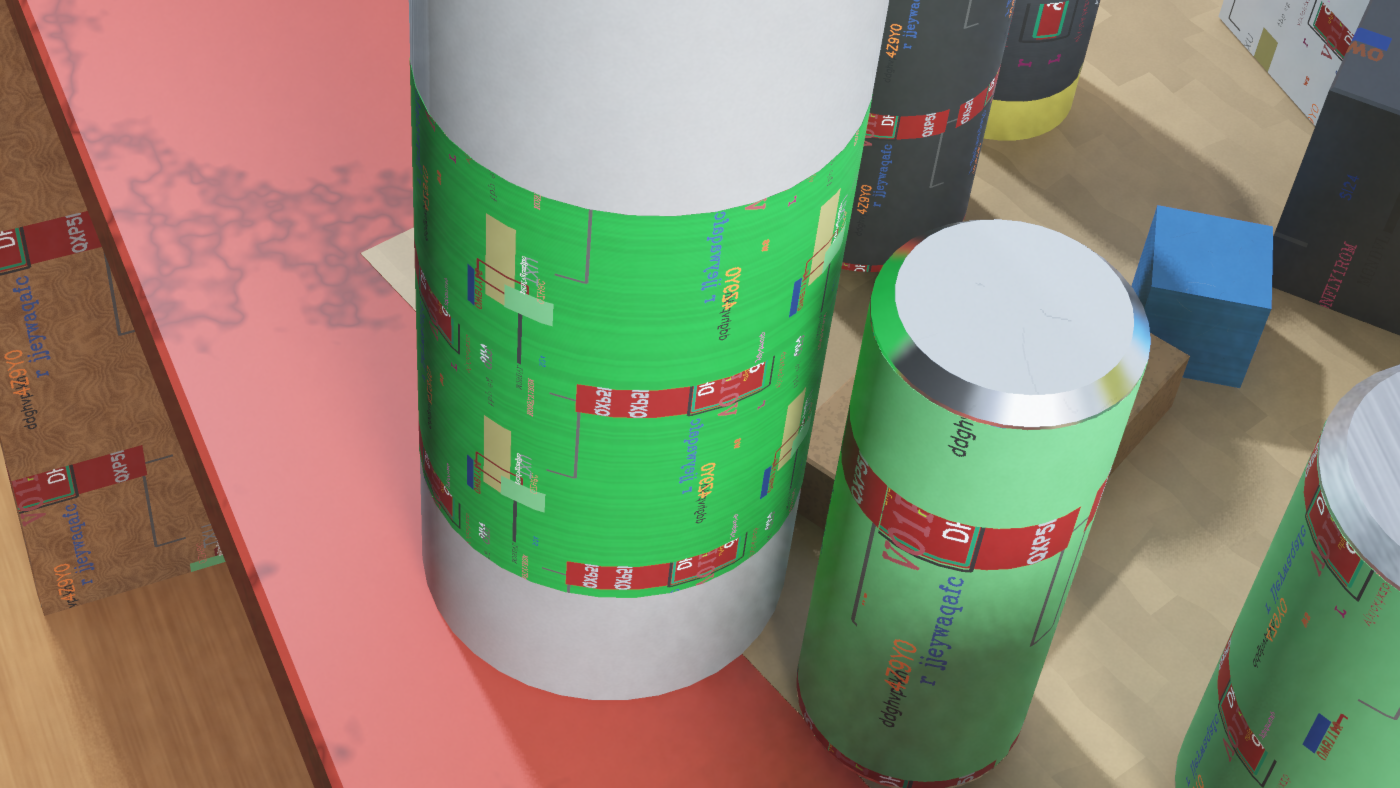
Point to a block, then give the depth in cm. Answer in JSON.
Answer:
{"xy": [1207, 289], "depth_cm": 57.2}

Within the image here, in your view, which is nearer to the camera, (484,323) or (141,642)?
(484,323)

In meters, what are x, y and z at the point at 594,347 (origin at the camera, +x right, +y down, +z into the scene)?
(-0.020, -0.009, 0.423)

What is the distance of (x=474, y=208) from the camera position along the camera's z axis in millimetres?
410

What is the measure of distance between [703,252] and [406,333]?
193 mm

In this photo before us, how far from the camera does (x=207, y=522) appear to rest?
5.037 ft

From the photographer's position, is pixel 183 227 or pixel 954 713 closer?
pixel 954 713

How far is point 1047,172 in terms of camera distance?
0.641 m

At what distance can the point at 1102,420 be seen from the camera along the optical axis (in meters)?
0.410

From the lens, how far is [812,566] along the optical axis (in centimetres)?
54.2

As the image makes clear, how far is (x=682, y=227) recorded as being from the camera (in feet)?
1.309

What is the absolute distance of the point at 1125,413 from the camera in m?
0.418

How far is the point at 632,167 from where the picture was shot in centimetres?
38.7

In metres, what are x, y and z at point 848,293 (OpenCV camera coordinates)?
(0.040, -0.027, 0.604)

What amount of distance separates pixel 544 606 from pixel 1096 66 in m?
0.281

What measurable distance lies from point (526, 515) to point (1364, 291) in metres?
0.260

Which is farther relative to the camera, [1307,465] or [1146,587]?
[1146,587]

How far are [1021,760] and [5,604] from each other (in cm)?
116.6
